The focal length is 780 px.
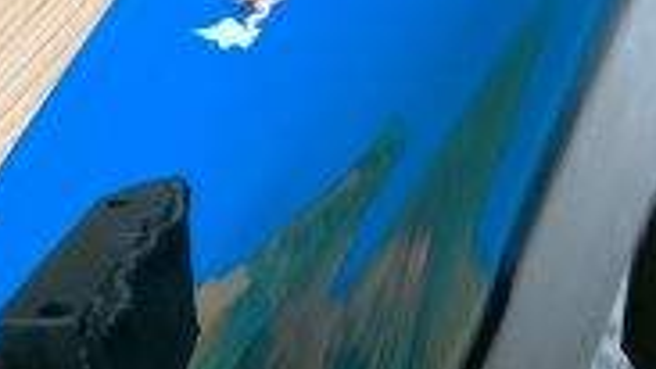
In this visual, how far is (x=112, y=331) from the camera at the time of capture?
7.6 cm

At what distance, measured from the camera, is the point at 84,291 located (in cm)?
7.8

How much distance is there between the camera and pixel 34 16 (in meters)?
0.254

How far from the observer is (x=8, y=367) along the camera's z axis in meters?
0.073

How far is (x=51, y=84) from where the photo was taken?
239 mm

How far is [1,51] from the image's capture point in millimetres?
251
